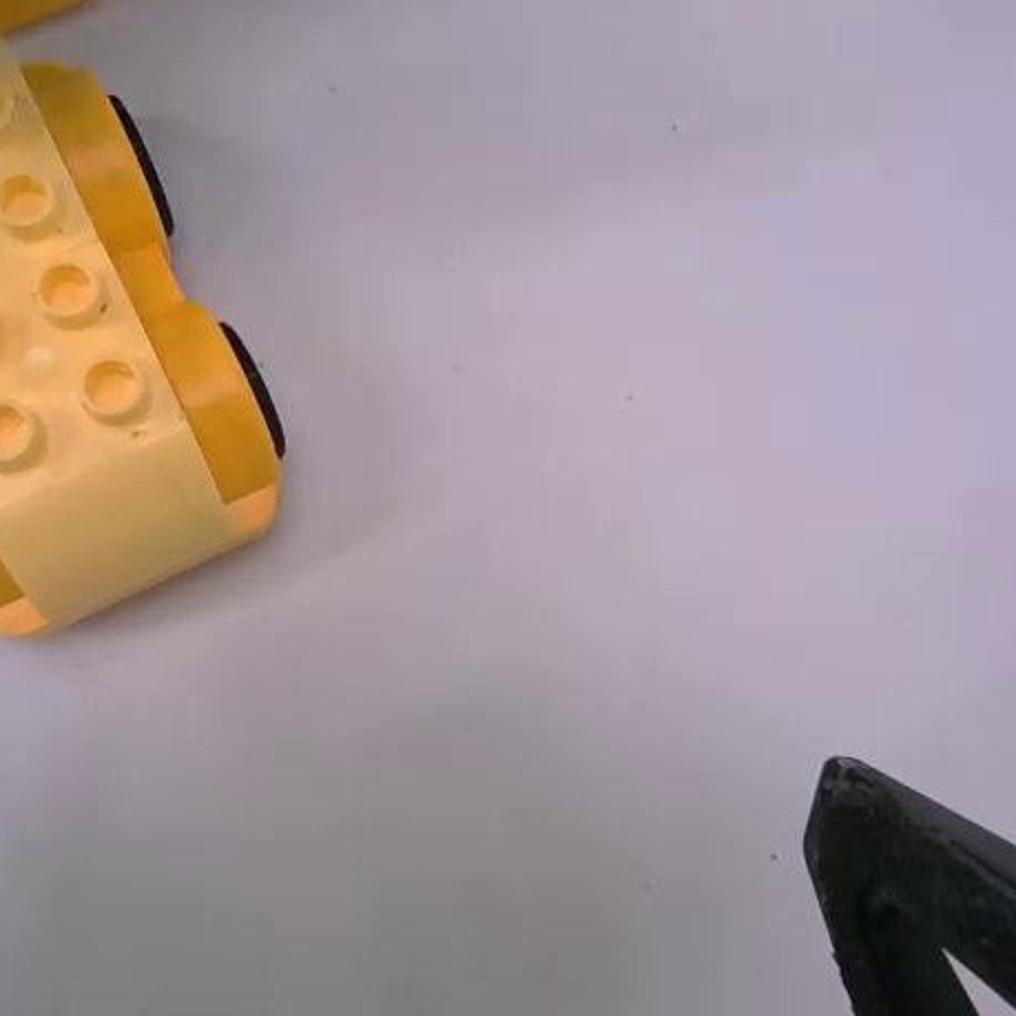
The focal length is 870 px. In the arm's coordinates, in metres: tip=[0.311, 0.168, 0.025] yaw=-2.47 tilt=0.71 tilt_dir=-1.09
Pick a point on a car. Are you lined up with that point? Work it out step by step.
Car: at (36, 339)
Where the gripper would land, going straight down: (335, 773)
Offset right in the picture ≈ -0.047 m
Offset up in the picture ≈ 0.063 m
Picture right, in the arm's axes = (cos(yaw), sin(yaw)) = (cos(-2.47), sin(-2.47)) = (-0.783, -0.622)
Picture up, in the arm's axes = (-sin(yaw), cos(yaw)) = (0.622, -0.783)
Move = offset right * picture right + offset up * picture up = -0.047 * (-0.783, -0.622) + 0.063 * (0.622, -0.783) = (0.076, -0.020) m
New position = tip + move = (0.311, 0.168) + (0.076, -0.020) = (0.387, 0.148) m
Length of the move = sqrt(0.076^2 + (-0.020)^2) = 0.079 m
Lined up (within 0.02 m)? 0.079 >= 0.02, so no
